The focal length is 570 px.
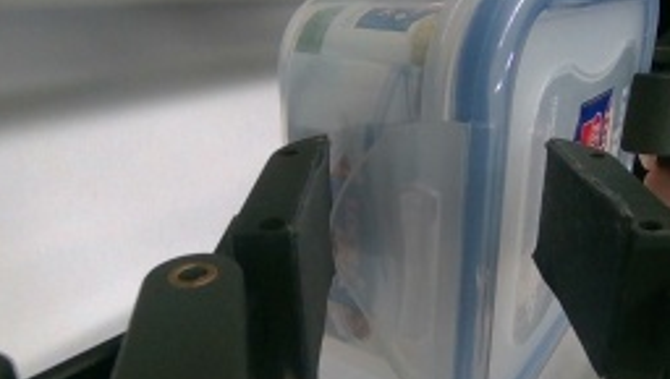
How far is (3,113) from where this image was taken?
7.72 inches

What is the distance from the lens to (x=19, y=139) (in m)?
0.196

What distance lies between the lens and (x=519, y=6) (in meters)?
0.094

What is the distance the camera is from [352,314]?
138mm

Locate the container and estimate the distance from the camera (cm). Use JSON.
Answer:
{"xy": [475, 147], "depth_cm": 9.6}

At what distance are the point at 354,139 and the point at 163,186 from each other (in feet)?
0.403

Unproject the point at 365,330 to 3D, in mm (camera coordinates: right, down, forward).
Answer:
(7, 34, 135)

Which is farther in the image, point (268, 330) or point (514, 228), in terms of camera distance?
point (514, 228)

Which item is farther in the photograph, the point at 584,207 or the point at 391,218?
the point at 391,218

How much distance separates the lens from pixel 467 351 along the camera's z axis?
10.4cm

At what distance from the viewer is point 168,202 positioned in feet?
0.720

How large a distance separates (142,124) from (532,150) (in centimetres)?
16.1

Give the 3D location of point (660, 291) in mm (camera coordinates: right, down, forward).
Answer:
(45, 14, 73)

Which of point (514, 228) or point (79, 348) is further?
point (79, 348)

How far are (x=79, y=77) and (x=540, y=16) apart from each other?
174 millimetres

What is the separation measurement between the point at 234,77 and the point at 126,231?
0.306 feet

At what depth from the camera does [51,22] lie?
0.219 meters

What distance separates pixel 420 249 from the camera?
109 millimetres
